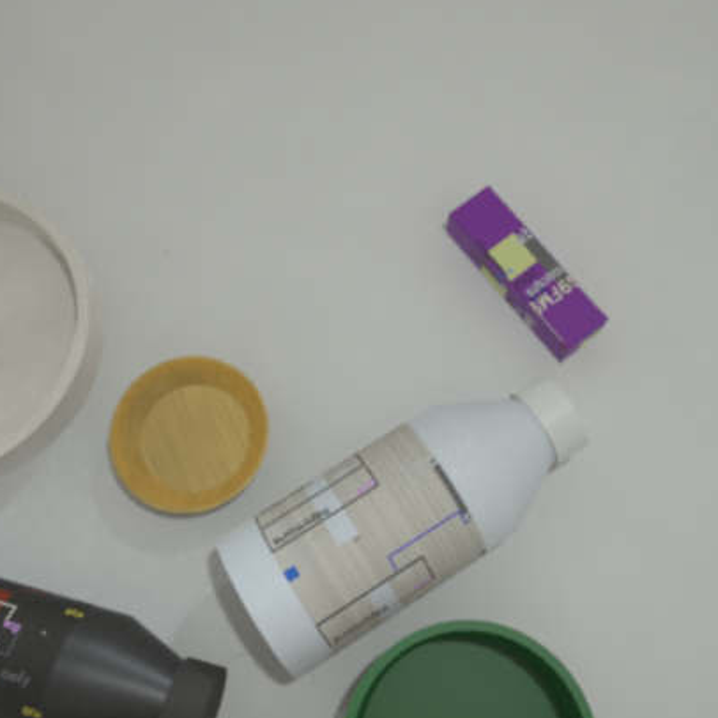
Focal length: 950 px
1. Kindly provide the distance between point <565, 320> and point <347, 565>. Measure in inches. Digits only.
5
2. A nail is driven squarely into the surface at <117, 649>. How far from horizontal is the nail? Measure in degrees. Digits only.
48
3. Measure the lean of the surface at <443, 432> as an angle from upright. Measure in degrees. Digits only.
60
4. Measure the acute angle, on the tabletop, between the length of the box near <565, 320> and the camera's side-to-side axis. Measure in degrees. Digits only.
53
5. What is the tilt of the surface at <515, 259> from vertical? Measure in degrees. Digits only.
90
